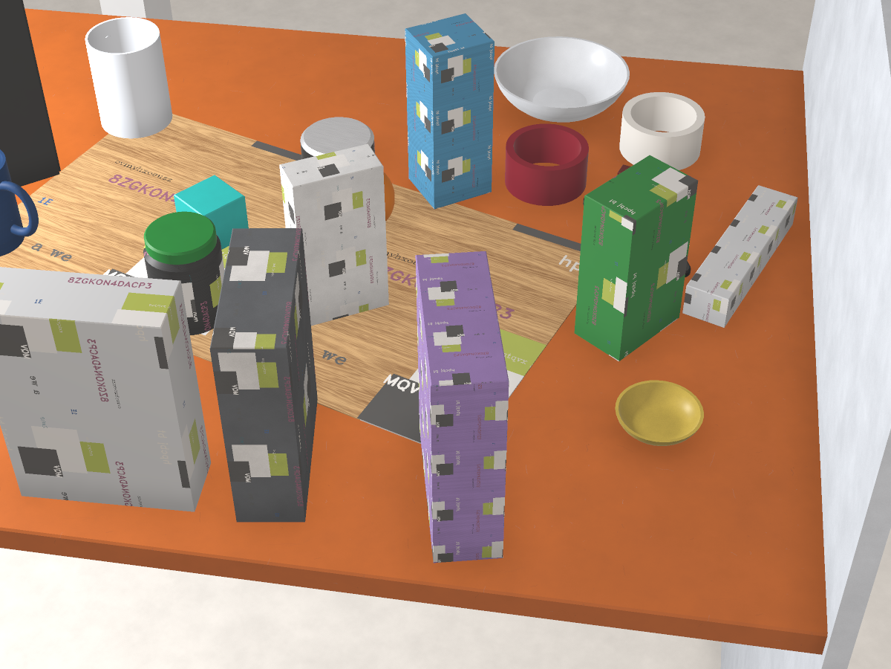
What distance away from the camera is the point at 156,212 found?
62.54 inches

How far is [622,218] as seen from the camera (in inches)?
51.10

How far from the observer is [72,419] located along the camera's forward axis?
1200 mm

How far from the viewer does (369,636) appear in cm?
212.2

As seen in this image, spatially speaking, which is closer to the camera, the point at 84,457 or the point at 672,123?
the point at 84,457

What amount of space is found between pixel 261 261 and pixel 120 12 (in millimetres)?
2112

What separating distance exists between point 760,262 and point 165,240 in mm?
611

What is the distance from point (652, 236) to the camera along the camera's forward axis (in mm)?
1328

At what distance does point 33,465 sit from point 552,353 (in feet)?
1.655

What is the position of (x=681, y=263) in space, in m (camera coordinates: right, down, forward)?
(0.231, -0.070, 1.397)

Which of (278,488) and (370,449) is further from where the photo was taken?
(370,449)

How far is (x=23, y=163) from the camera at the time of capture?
161.2 centimetres

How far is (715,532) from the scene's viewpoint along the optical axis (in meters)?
1.241

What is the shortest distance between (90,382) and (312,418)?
0.230m

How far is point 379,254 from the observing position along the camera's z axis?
1.420 m

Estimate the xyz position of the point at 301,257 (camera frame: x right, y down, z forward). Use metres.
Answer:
(-0.123, -0.066, 1.224)

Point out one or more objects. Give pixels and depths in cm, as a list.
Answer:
- box (739,256): 146.7 cm

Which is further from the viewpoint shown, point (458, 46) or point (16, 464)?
point (458, 46)
